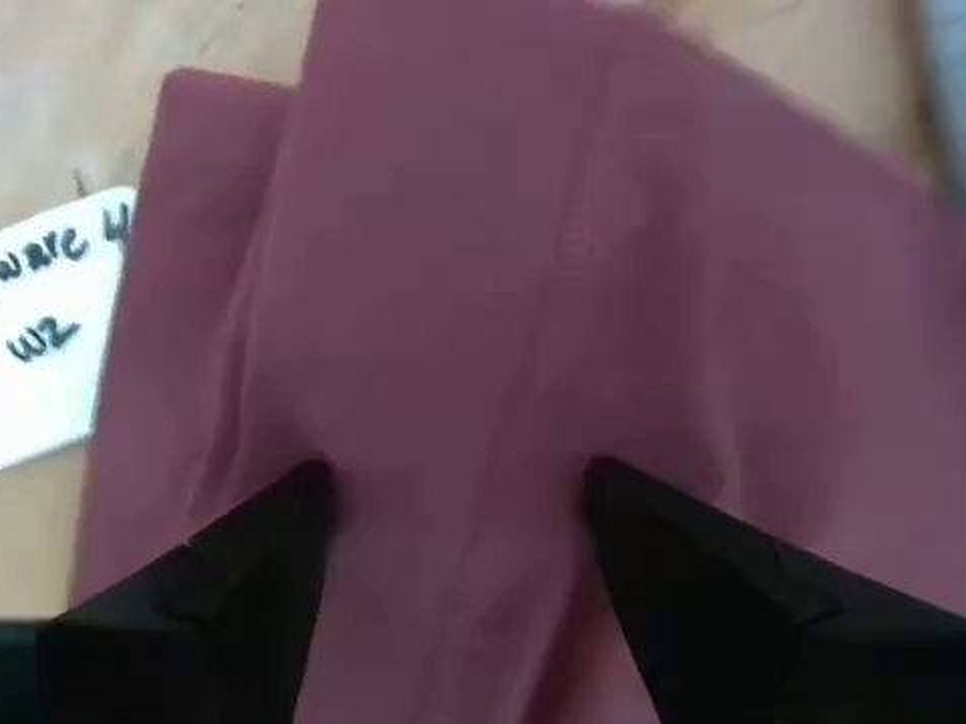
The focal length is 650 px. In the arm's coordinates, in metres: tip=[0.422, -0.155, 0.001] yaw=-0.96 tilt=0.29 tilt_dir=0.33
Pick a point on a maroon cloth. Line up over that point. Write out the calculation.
Maroon cloth: at (516, 258)
Where the gripper would land: (453, 482)
Gap right in the picture ≈ 0.009 m
Gap up in the picture ≈ 0.037 m
Picture right, in the arm's axes = (cos(yaw), sin(yaw)) = (cos(-0.96), sin(-0.96)) = (0.574, -0.819)
Picture up, in the arm's axes = (-sin(yaw), cos(yaw)) = (0.819, 0.574)
Move = gap right × picture right + gap up × picture up = 0.009 × (0.574, -0.819) + 0.037 × (0.819, 0.574) = (0.035, 0.014) m
Target = tip + move = (0.422, -0.155) + (0.035, 0.014) = (0.457, -0.141) m
Distance to move = √(0.035² + 0.014²) = 0.038 m
Lined up before the move (within 0.02 m)? 0.038 ≥ 0.02, so no
